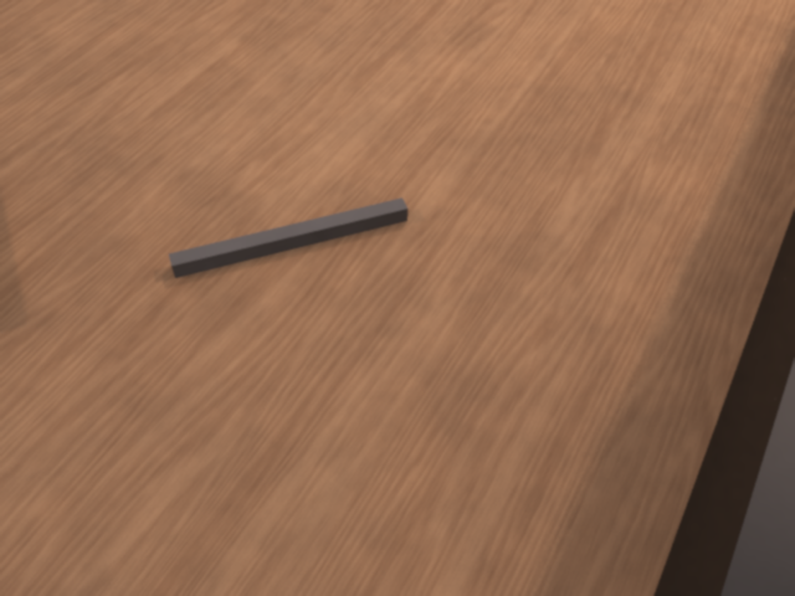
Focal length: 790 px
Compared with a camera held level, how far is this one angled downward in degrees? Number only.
51
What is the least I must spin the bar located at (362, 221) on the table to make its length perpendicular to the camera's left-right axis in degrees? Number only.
70
